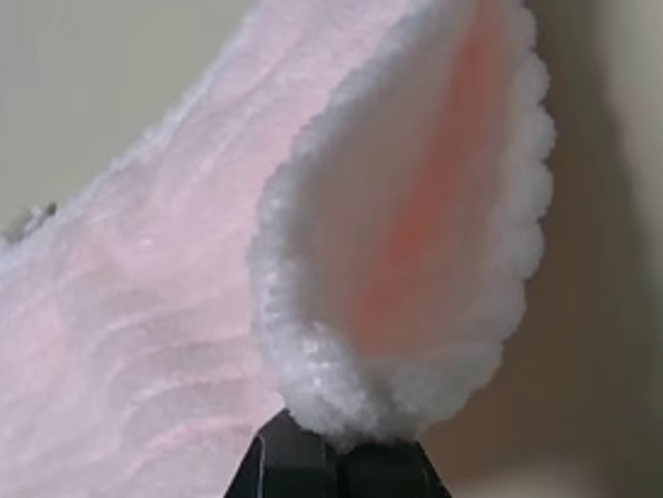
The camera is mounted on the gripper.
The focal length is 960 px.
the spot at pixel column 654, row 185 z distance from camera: 5.1 in
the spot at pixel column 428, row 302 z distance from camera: 5.3 in
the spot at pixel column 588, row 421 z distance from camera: 5.1 in
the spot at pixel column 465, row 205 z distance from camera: 5.6 in
